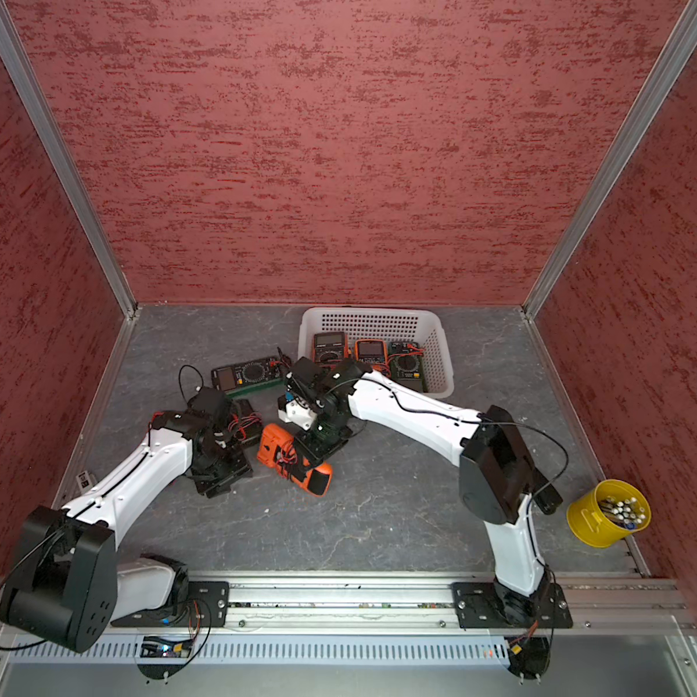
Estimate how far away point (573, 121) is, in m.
0.87
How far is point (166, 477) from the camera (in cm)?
56.0
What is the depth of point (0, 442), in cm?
76.0
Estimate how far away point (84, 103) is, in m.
0.84
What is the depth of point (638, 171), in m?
0.87
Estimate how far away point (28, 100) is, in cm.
81.4
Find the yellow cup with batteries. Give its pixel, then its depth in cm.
(605, 516), 74.9 cm
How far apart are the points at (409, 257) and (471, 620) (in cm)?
82.7
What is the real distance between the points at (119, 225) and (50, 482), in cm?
62.4
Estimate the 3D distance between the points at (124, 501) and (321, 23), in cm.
81.1
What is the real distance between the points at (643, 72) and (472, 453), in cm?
84.4
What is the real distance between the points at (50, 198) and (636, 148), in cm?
124.3
